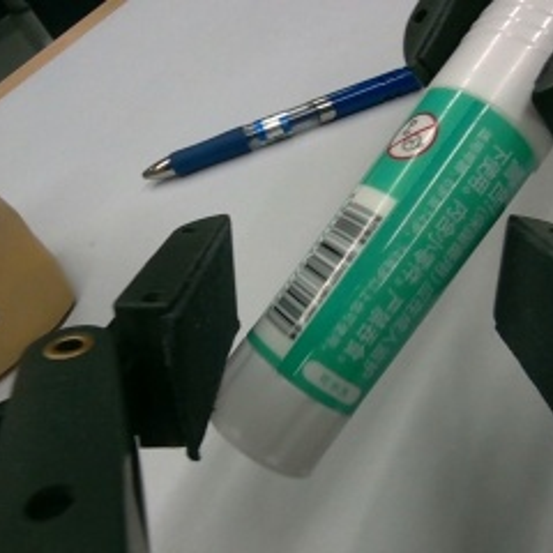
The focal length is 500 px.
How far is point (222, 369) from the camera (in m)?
0.087
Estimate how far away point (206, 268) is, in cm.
8.3
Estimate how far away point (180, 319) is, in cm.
7.2
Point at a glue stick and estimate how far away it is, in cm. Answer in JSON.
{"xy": [468, 146], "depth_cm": 7.9}
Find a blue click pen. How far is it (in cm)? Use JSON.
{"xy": [332, 107], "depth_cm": 23.0}
